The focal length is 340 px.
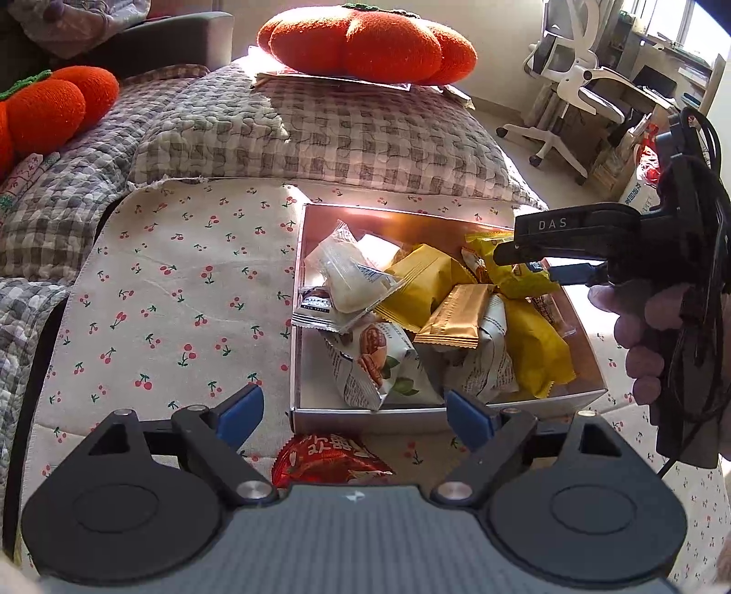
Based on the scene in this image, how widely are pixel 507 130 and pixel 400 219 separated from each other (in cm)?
182.7

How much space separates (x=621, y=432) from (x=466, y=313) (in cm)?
22.7

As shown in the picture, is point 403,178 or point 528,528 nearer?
point 528,528

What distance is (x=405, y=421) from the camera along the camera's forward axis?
20.4 cm

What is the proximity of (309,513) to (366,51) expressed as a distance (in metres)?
0.482

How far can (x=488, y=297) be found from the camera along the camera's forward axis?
25.6 centimetres

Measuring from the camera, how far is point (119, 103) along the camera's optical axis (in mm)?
405

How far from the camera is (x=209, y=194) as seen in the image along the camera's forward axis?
345 mm

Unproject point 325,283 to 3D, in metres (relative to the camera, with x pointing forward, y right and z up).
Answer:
(0.237, -0.020, 0.021)

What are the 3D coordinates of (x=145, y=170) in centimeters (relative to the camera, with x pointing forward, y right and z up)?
(32.2, -24.8, 16.8)

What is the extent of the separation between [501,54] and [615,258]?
236.3 centimetres

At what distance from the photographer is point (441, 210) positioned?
39.2 centimetres

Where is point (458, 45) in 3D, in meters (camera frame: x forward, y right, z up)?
(0.379, 0.156, 0.403)

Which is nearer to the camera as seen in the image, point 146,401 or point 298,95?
point 146,401

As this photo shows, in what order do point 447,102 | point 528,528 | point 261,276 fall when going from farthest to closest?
point 447,102, point 261,276, point 528,528

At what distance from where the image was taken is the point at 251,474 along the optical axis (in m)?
0.065

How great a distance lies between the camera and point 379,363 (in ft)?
0.661

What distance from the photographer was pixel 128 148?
344 millimetres

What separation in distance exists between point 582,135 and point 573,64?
57.4 centimetres

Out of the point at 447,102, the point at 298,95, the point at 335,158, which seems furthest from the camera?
the point at 447,102

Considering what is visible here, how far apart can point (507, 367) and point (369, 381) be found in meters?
0.119

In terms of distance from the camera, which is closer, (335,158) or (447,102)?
(335,158)

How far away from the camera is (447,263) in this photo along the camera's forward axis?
278 millimetres
